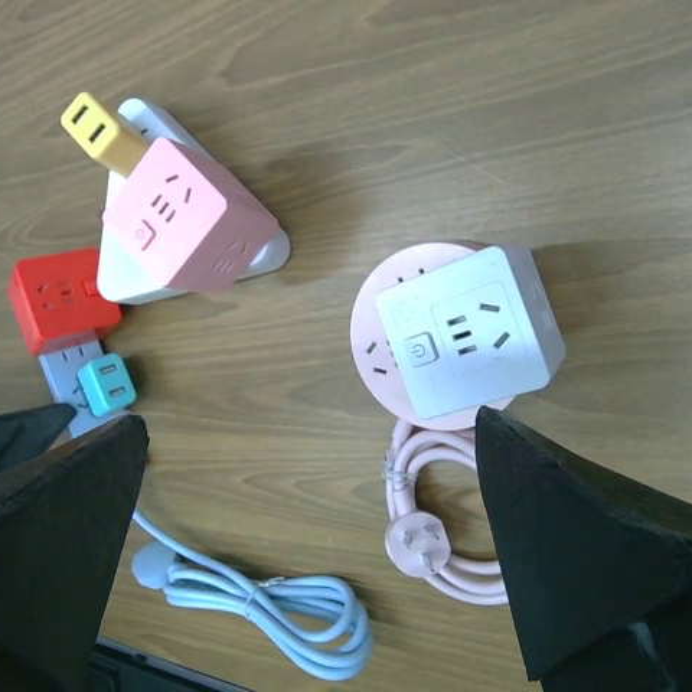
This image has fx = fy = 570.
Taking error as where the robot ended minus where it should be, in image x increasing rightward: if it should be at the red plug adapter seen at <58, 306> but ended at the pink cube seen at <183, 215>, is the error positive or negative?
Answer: Positive
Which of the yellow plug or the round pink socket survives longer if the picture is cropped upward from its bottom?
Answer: The yellow plug
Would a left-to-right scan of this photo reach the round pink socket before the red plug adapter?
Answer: No
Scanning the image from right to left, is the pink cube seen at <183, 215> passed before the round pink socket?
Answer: No
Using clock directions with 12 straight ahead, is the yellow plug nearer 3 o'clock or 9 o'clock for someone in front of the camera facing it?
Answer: 3 o'clock
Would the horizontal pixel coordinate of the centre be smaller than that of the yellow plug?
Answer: No
